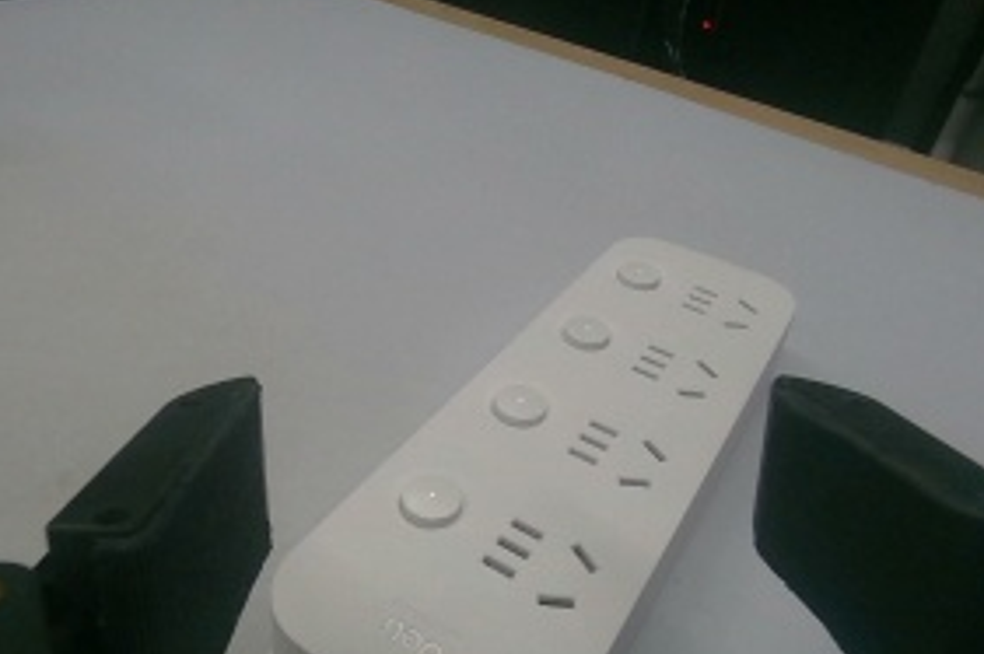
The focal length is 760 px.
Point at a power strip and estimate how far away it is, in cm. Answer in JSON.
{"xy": [548, 498], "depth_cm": 17.9}
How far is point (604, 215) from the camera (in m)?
0.366
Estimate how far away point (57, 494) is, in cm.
21.2
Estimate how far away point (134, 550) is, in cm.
6.6
